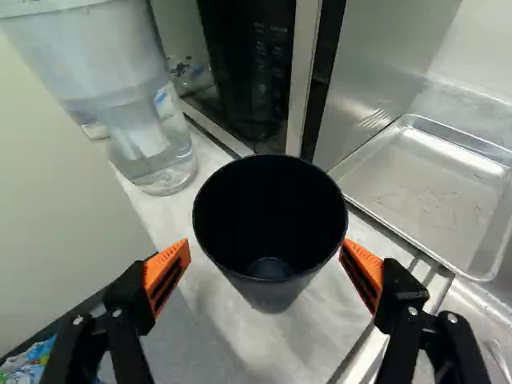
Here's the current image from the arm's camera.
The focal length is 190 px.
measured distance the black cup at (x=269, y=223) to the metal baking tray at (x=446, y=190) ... 0.33 metres
